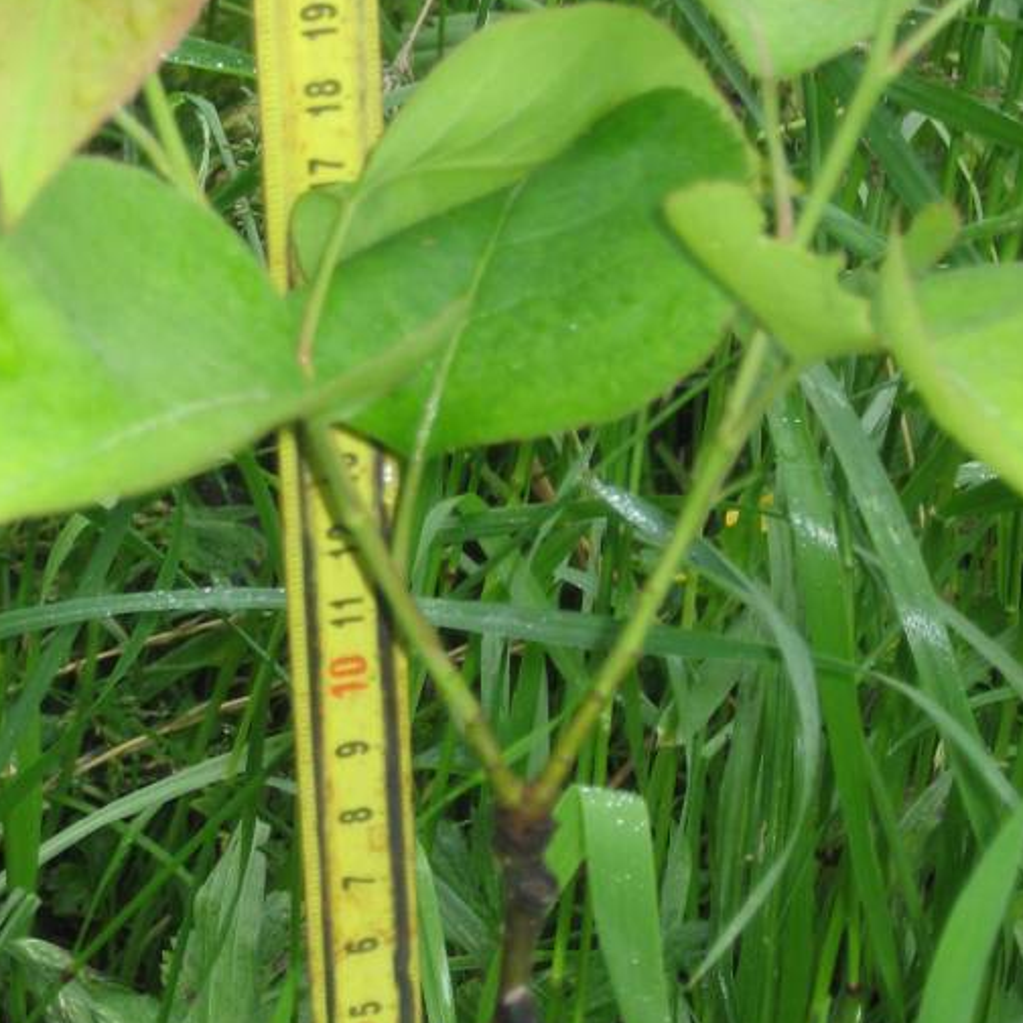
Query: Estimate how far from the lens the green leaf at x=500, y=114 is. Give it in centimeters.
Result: It's about 48.1 centimeters away.
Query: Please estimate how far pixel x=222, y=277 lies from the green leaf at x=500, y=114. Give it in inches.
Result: That's roughly 2.1 inches.
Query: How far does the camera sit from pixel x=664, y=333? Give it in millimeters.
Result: Looks like 482 millimeters.
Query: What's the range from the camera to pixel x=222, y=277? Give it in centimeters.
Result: Looks like 45.1 centimeters.
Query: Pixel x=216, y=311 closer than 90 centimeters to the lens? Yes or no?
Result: yes
